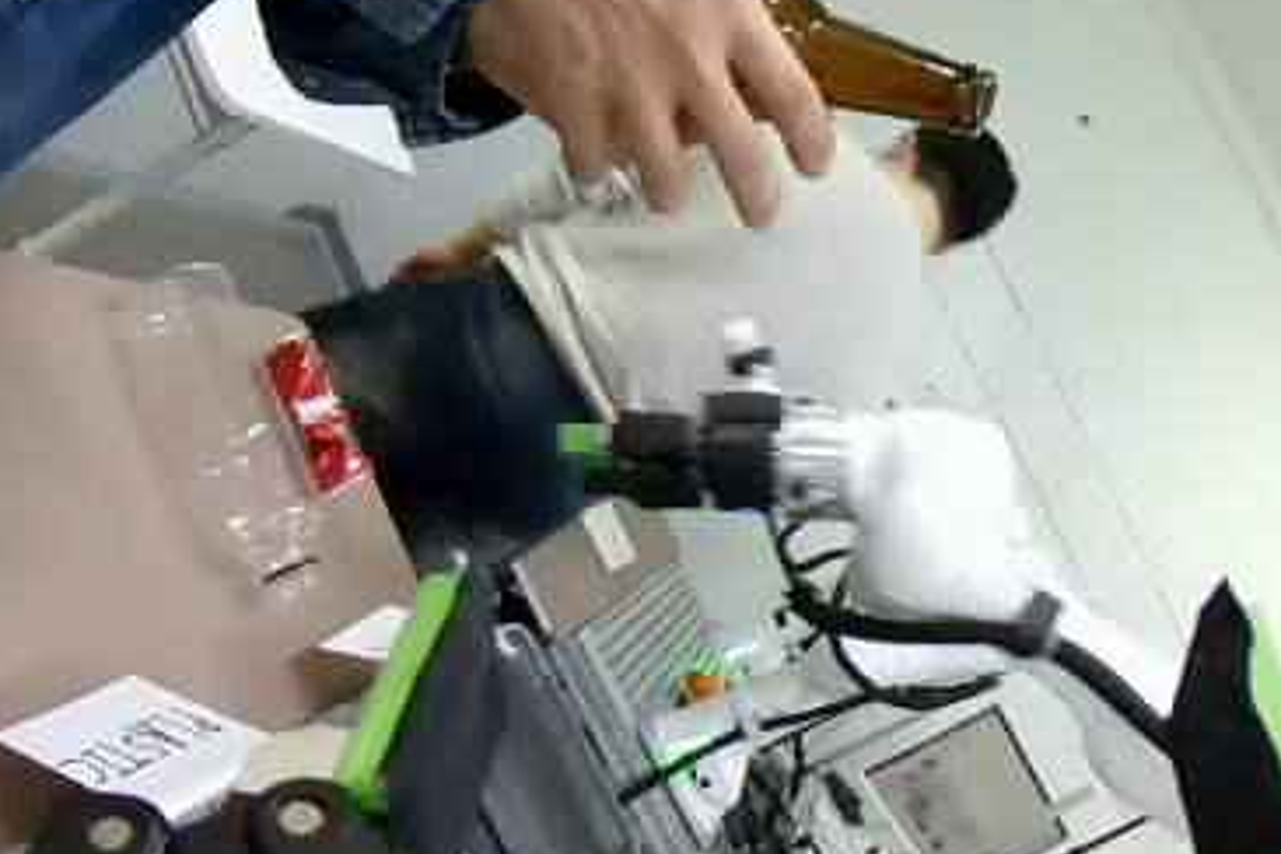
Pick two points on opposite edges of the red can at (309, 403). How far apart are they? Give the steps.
Real span ≈ 13.4 cm
Edge pixels: (282, 340), (346, 488)
Span in the image = √((346 − 282)² + (488 − 340)²) = 161 px
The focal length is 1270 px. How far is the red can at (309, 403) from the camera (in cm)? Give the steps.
Distance = focal length × real span / span in the image = 1270 × 13.4 / 161 = 105.7 cm
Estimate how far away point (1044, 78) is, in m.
3.740
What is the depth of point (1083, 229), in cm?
368.1
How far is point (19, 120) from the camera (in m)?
0.637
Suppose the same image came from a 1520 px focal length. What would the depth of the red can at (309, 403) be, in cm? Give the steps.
Distance = focal length × real span / span in the image = 1520 × 13.4 / 161 = 126.5 cm
